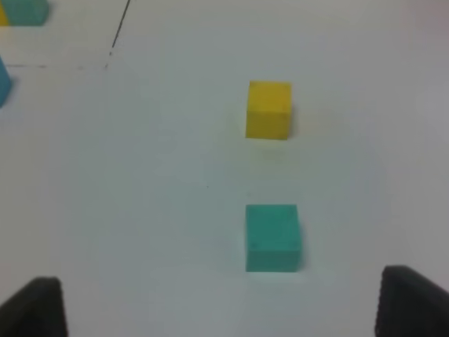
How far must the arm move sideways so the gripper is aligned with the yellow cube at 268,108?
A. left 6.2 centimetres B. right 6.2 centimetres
B.

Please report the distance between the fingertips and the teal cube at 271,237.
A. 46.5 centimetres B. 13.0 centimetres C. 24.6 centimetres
C.

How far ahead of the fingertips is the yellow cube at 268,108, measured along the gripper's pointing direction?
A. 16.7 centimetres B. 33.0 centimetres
B.

